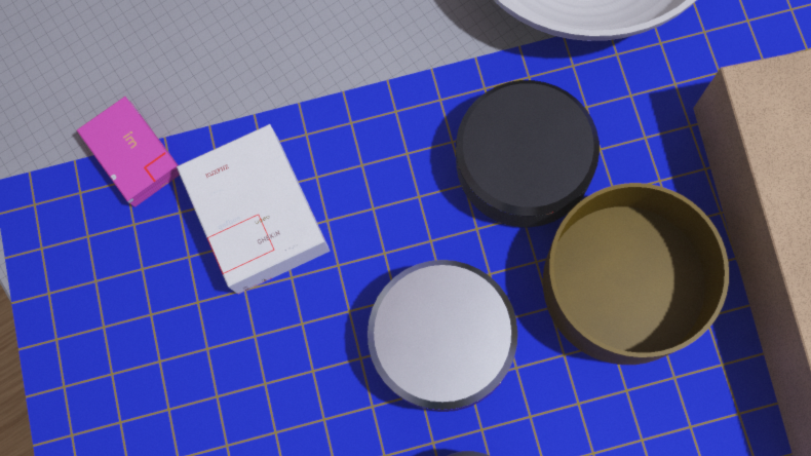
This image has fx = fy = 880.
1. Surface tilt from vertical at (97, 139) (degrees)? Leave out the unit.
90
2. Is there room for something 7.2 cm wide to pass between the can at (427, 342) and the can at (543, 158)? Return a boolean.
False
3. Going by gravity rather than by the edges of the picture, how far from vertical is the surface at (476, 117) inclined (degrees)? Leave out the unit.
89
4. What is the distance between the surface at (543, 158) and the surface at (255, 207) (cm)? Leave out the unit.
17.3
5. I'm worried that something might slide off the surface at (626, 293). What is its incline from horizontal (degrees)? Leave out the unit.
0
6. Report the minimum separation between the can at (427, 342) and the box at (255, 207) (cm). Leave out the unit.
4.6
